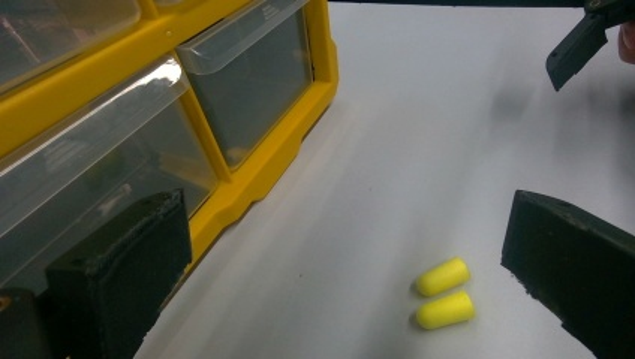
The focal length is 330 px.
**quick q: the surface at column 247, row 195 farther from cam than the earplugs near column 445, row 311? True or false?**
True

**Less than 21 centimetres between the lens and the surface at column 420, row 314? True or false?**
True

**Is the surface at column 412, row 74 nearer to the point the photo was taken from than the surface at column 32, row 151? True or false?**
False

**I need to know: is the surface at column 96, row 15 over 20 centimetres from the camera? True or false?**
False

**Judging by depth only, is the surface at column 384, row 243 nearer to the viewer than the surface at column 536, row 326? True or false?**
False

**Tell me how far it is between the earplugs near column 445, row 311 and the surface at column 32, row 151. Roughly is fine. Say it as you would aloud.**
Seventeen centimetres

